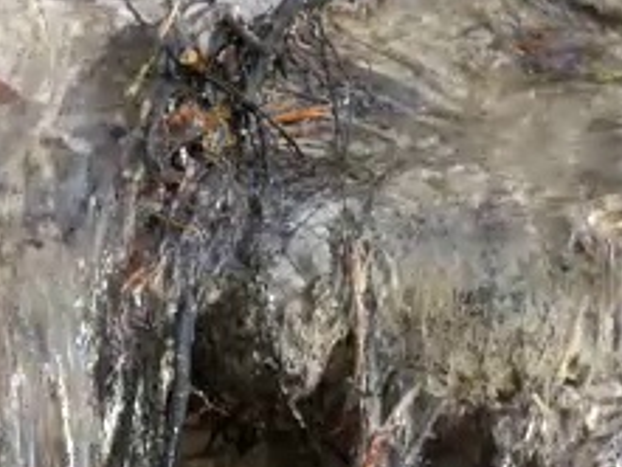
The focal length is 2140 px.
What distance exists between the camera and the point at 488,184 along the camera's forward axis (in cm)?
292

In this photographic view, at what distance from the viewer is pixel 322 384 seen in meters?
2.76

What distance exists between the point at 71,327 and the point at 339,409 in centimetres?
36

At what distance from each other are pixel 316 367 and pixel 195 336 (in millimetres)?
169

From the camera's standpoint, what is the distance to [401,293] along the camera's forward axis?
2747mm

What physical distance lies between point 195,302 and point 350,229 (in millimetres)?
223

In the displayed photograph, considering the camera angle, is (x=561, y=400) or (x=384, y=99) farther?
(x=384, y=99)

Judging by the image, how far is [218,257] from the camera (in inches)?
111

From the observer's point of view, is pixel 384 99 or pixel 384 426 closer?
pixel 384 426

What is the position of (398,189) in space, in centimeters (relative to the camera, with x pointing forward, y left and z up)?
(290, -12, 6)

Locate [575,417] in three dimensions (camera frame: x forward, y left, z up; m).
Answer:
(2.66, -0.33, -0.23)

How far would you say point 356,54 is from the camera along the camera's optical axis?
10.7 feet

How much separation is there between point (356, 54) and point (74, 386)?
776 millimetres

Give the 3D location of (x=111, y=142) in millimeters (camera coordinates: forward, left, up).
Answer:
(2950, 272, 124)

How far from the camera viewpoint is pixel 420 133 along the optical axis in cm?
308

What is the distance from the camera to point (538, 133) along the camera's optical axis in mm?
3078

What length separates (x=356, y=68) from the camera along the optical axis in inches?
127

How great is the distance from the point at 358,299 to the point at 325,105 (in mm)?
476

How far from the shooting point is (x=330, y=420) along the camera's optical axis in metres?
2.77

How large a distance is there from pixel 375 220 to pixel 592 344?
336 mm
